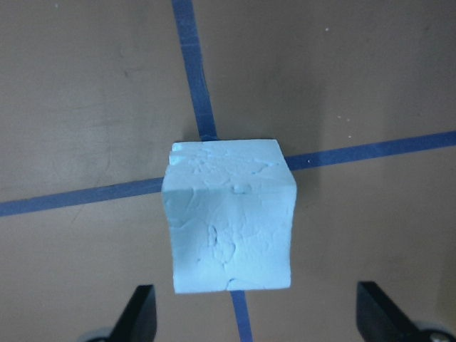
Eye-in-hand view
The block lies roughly 54 millimetres from the fingertips.
